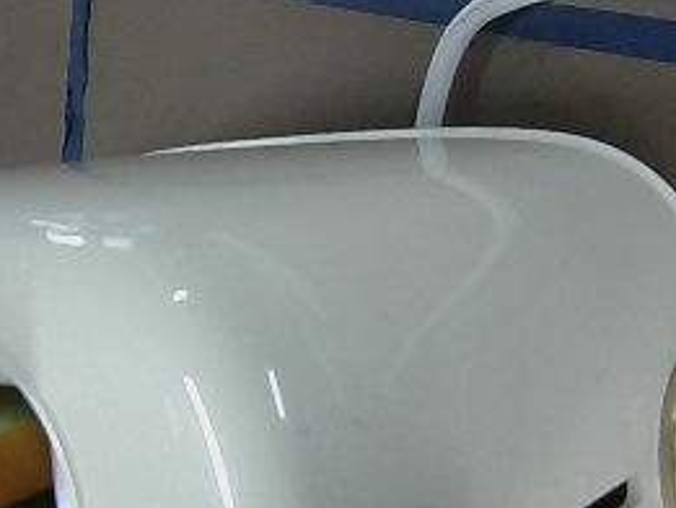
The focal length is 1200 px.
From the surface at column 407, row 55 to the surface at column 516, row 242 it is 122 millimeters.
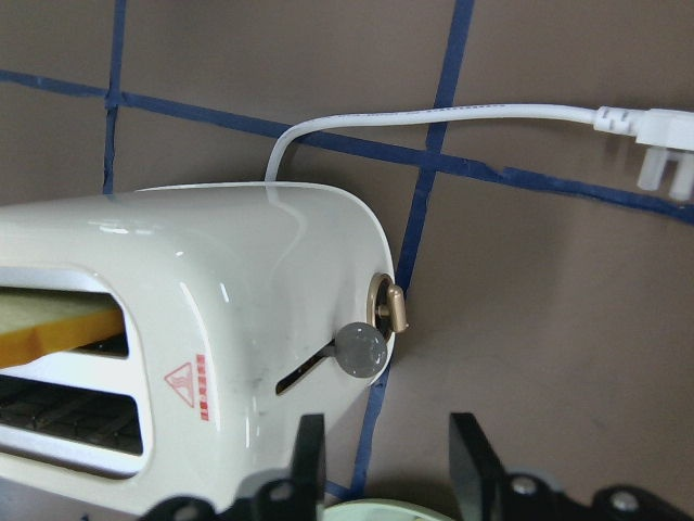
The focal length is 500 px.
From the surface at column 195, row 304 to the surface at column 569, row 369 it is 214 millimeters.
